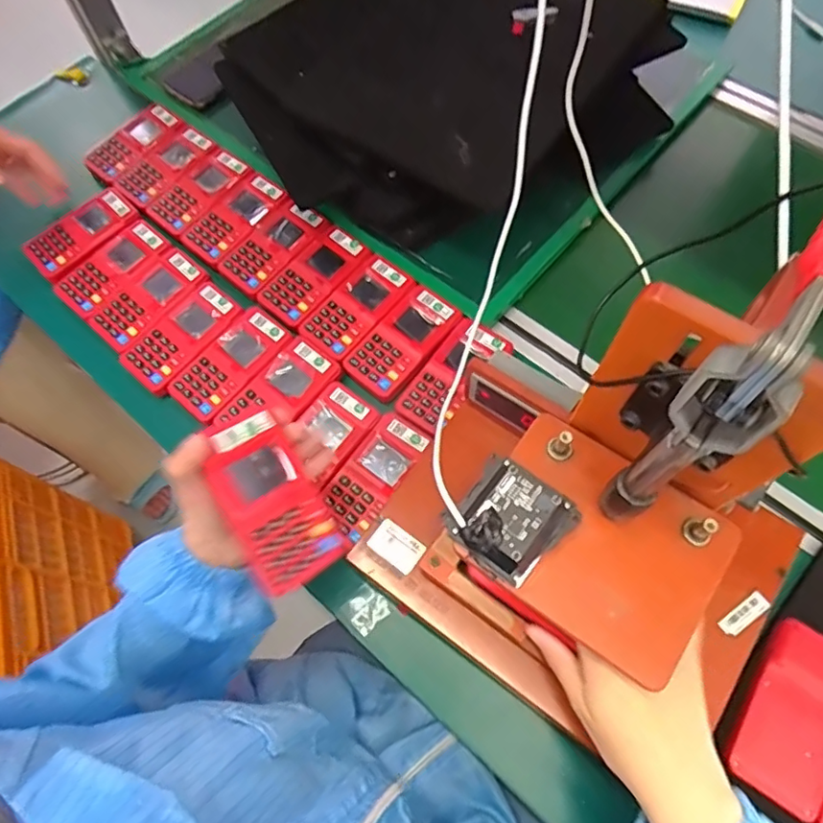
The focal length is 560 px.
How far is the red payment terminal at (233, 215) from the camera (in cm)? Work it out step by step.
Edge pixels: (194, 253), (273, 182)
Actual span ≈ 12.0 cm
Span in the image = √((273 − 194)² + (253 − 182)²) = 106 px
Depth = focal length × actual span / span in the image = 560 × 12.0 / 106 = 63.4 cm
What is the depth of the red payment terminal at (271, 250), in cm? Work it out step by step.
Edge pixels: (232, 284), (309, 209)
Actual span ≈ 11.7 cm
Span in the image = √((309 − 232)² + (284 − 209)²) = 107 px
Depth = focal length × actual span / span in the image = 560 × 11.7 / 107 = 61.2 cm
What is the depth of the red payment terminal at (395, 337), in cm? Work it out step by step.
Edge pixels: (440, 296), (363, 388)
Actual span ≈ 11.9 cm
Span in the image = √((440 − 363)² + (388 − 296)²) = 120 px
Depth = focal length × actual span / span in the image = 560 × 11.9 / 120 = 55.5 cm
